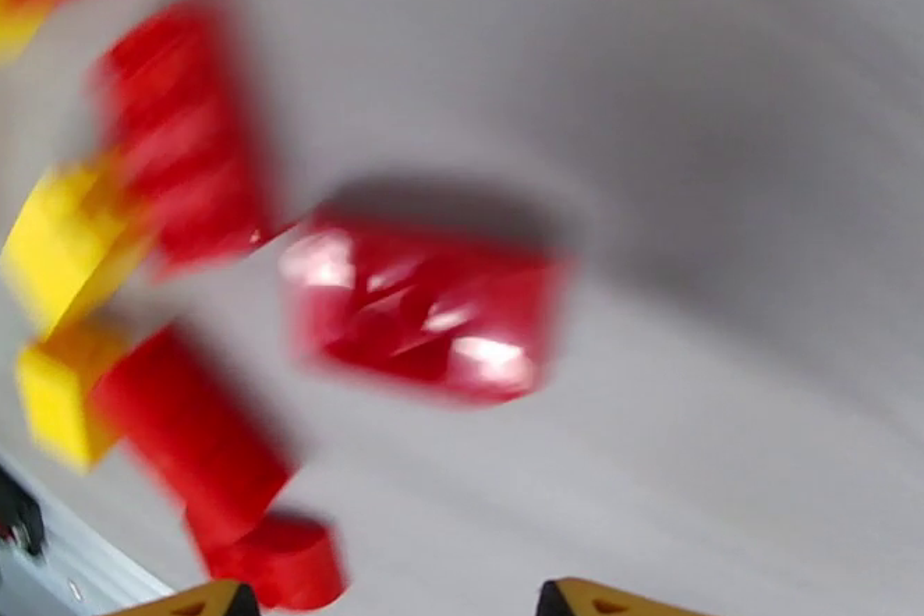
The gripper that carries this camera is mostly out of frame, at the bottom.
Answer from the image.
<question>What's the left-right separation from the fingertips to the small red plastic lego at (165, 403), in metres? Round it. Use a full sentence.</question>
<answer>Taken left-right from the claw, the small red plastic lego at (165, 403) is located 0.07 m left.</answer>
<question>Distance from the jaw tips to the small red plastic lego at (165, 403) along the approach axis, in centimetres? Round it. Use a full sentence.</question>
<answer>Looking down the gripper's axis, the fingertips are behind the small red plastic lego at (165, 403) by 7 cm.</answer>
